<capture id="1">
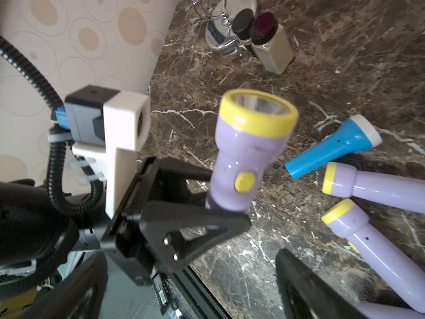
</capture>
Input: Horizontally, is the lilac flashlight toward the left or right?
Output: Right
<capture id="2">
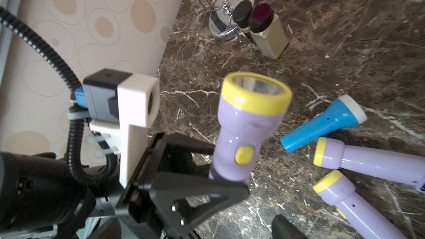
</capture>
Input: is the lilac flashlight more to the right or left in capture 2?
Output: Right
